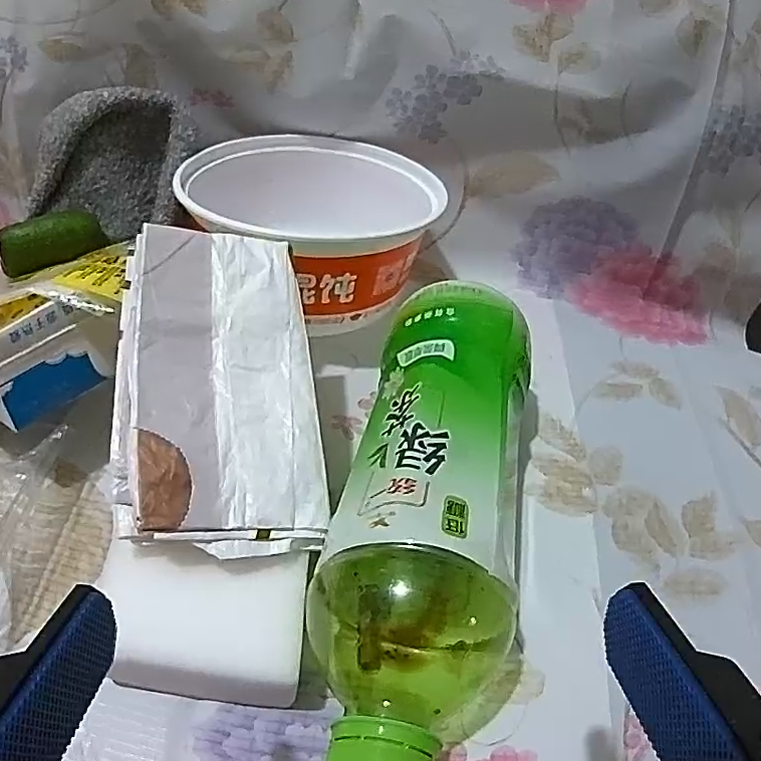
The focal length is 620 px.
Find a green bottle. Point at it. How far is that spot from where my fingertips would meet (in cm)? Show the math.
Where the fingertips would meet: pixel (361, 592), depth: about 12.9 cm
Green bottle: pixel (414, 595), depth: about 17.3 cm
Forward = object depth - fingertip depth = 17.3 - 12.9 = 4.4 cm
Right of the fingertips: about 1.6 cm
Down from the fingertips: about 1.4 cm
Total distance = sqrt(forward^2 + right^2 + down^2) = sqrt(4.4^2 + 1.6^2 + 1.4^2) = 4.9 cm
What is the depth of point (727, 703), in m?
0.069
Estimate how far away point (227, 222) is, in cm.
26.4
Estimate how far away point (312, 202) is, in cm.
35.9
